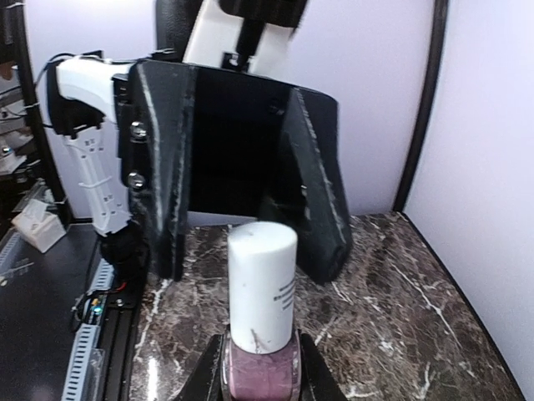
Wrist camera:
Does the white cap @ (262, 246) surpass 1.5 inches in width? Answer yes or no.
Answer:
no
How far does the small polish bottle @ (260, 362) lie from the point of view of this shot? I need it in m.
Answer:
0.06 meters
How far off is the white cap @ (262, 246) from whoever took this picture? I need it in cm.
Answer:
6 centimeters
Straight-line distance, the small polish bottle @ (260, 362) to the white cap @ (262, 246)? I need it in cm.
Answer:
3 centimeters
